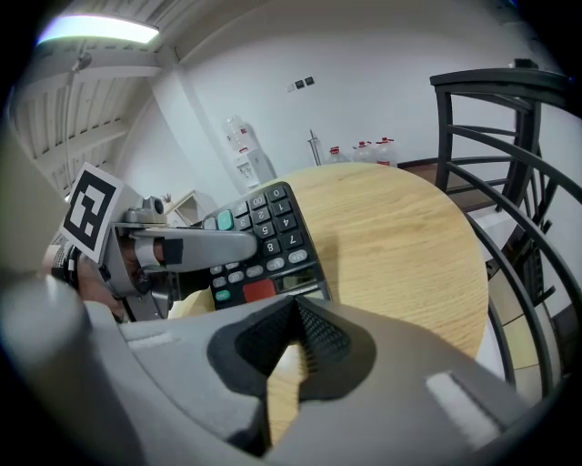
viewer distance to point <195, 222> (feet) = 8.5
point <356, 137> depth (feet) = 4.5
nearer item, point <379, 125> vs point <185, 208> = point <379, 125>
